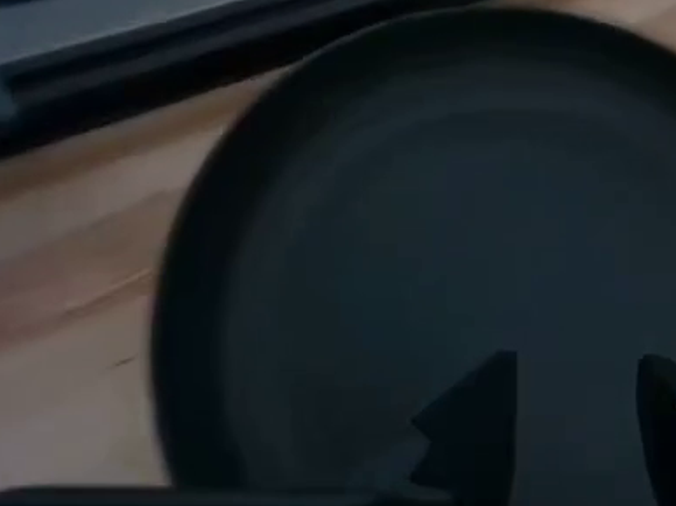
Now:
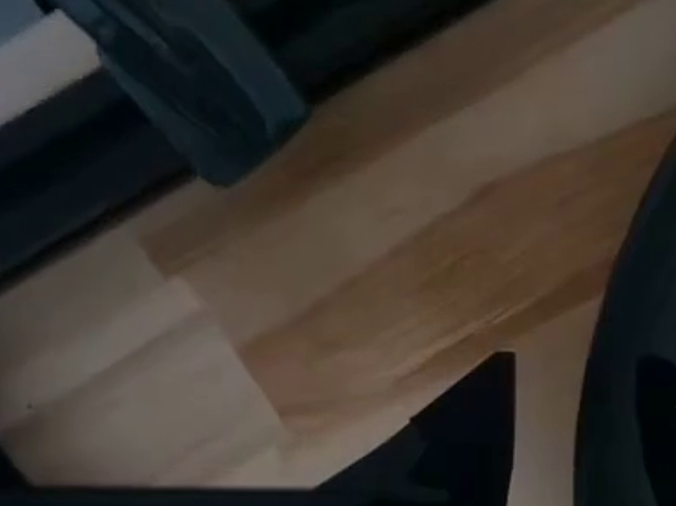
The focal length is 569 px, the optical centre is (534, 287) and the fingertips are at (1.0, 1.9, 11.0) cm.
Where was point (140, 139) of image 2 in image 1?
out of view
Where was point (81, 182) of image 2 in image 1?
out of view
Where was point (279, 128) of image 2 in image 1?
out of view
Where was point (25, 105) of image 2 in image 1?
out of view
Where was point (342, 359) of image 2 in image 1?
[21, 298]
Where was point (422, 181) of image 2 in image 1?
[111, 191]
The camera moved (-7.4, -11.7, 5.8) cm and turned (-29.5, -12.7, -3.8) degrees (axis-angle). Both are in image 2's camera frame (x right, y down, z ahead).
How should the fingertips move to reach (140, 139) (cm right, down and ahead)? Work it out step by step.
In image 1: out of view, so can't triangulate
Depth by eye: about 10.7 cm
Right of the camera = (x - centre x) * depth / focal length = (140 - 534) * 10.7 / 569 = -7.4 cm
Down from the camera = (y - centre y) * depth / focal length = (139 - 287) * 10.7 / 569 = -2.8 cm
Offset = (right, down, depth) - fingertips = (-7.4, -2.8, 10.7) - (1.0, 1.9, 11.0) = (-8.4, -4.7, -0.3) cm
Would closing now pinch that exact spot? no
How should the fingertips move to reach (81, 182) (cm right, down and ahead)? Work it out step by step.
In image 1: out of view, so can't triangulate
Depth by eye: about 10.8 cm
Right of the camera = (x - centre x) * depth / focal length = (81 - 534) * 10.8 / 569 = -8.6 cm
Down from the camera = (y - centre y) * depth / focal length = (182 - 287) * 10.8 / 569 = -2.0 cm
Offset = (right, down, depth) - fingertips = (-8.6, -2.0, 10.8) - (1.0, 1.9, 11.0) = (-9.6, -3.9, -0.2) cm
Would closing now pinch that exact spot? no
